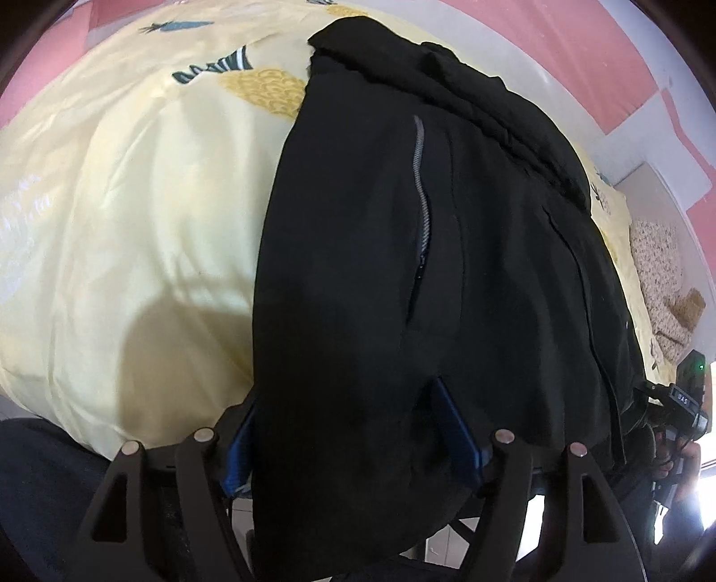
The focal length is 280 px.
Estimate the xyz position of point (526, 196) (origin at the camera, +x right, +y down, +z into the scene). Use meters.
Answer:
(0.159, -0.100, 0.202)

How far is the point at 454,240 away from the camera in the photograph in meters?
0.14

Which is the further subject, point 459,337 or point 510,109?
point 510,109

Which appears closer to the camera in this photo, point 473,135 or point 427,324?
point 427,324

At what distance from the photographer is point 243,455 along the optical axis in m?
0.07

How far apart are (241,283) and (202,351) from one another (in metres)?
0.04

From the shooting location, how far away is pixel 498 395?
0.397ft

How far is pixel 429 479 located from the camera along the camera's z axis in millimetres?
92

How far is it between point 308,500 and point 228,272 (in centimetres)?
10.6

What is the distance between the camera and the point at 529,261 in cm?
16.0

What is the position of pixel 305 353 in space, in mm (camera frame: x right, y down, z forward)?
(-16, 16, 95)

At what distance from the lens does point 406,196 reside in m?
0.14

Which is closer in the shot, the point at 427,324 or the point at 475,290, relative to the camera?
the point at 427,324

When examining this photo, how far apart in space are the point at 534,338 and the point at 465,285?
2.01 inches

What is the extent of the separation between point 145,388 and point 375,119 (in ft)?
0.71

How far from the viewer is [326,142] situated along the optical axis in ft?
0.47

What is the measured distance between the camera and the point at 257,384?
0.09m

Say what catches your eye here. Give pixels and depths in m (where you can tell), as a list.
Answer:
- speckled pillow (662, 268)
- large black jacket (381, 268): 0.114 m
- yellow pineapple-print bed cover (134, 201): 0.116 m
